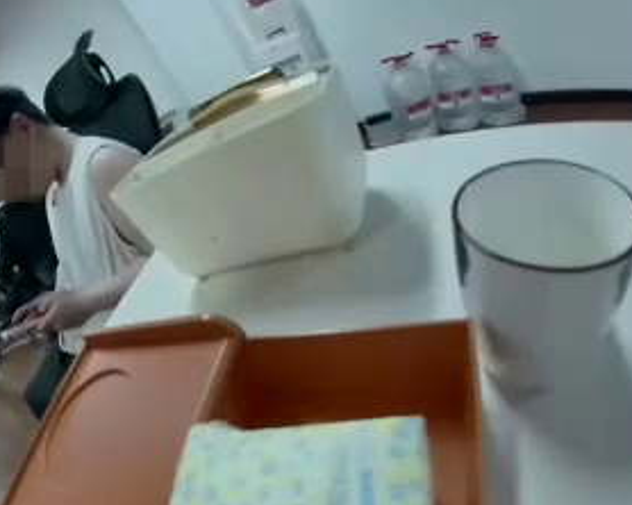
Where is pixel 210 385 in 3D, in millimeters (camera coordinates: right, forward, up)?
(-52, 153, -63)

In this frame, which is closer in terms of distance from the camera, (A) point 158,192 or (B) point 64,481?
(B) point 64,481

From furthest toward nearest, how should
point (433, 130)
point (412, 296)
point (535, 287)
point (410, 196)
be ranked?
point (433, 130), point (410, 196), point (412, 296), point (535, 287)

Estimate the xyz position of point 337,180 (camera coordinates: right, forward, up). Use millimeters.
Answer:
(16, 270, 54)

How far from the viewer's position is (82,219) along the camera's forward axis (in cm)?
71.0

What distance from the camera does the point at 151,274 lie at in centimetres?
45.5

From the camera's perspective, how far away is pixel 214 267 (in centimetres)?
34.5

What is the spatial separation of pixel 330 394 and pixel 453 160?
297mm

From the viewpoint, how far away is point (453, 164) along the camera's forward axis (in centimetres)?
37.1

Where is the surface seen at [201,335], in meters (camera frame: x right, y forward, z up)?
(-0.064, 0.182, -0.044)

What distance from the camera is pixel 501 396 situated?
168 millimetres

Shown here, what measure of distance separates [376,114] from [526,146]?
2.277 m

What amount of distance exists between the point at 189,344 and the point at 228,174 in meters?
0.138

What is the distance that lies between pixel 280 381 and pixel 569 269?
0.492 feet

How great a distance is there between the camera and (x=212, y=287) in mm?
357

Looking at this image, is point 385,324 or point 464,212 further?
point 385,324

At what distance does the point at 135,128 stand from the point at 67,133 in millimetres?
202

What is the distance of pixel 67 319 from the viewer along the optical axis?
67.9cm

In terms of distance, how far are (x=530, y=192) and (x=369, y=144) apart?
7.763 feet

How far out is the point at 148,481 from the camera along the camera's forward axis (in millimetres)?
118

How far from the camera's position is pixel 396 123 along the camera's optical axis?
7.693 feet

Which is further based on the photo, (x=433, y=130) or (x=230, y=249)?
(x=433, y=130)

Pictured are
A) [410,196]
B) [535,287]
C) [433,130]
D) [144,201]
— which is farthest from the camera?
[433,130]
